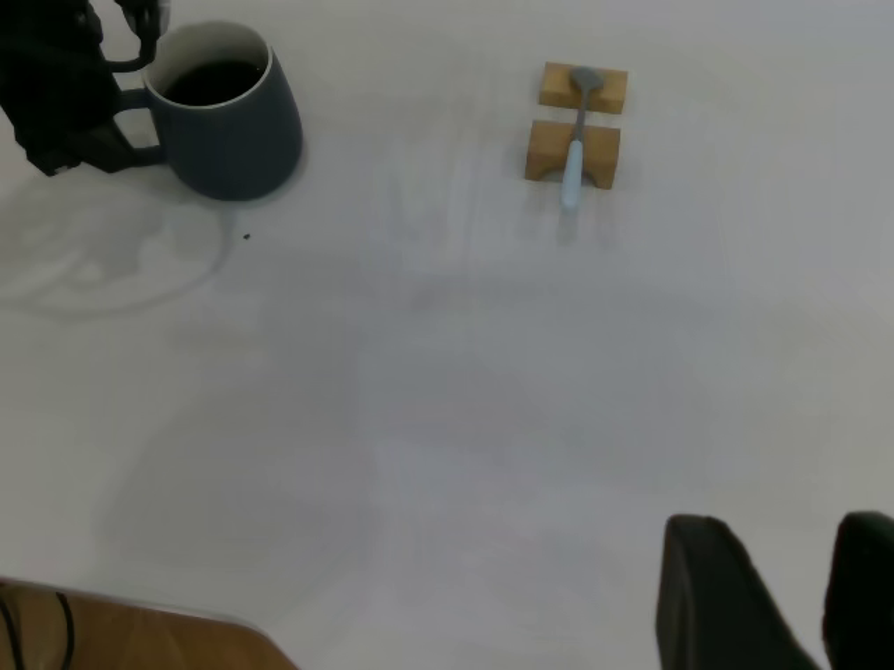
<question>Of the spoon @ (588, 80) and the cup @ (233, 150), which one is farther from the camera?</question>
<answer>The spoon is the more distant one.</answer>
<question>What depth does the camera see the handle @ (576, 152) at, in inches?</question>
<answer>Roughly 21.8 inches.</answer>
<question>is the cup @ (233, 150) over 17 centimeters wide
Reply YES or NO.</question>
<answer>NO.</answer>
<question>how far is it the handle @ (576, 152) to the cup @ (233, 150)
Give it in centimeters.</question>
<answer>~21.8 centimeters</answer>
